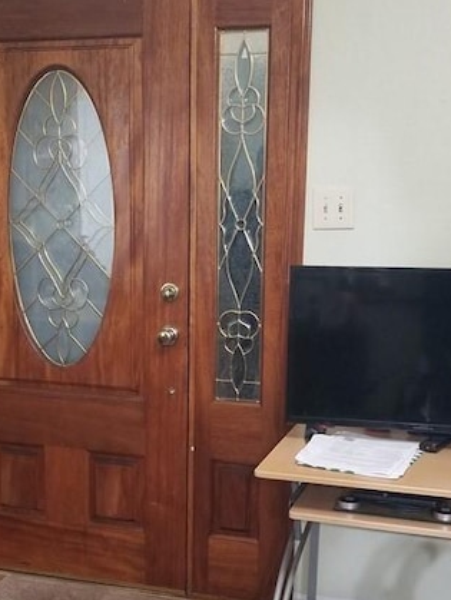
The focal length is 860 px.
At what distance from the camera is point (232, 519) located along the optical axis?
2828 millimetres

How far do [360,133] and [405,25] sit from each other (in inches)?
12.6

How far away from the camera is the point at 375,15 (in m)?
2.60

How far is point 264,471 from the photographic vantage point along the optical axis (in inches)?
82.3

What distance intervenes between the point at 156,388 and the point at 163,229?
0.52 metres

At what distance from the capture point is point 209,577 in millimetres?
2859

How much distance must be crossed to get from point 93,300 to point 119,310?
105mm

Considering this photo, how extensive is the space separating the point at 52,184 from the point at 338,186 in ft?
3.14

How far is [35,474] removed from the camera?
3024mm

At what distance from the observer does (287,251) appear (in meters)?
2.70

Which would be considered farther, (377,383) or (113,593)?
(113,593)

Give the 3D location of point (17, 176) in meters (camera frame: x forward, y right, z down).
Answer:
(2.93, -0.71, -0.41)

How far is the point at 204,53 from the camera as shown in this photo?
2.72 meters

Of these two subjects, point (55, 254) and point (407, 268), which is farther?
point (55, 254)

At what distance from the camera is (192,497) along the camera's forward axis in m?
2.85

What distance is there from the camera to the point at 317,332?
236cm

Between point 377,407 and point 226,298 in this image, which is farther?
point 226,298

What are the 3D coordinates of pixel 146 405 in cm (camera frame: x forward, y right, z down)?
(286, -26, 36)

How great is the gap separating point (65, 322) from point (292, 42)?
3.81 feet

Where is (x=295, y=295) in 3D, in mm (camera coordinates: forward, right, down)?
(2361, 189, -9)

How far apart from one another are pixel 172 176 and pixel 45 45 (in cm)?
61
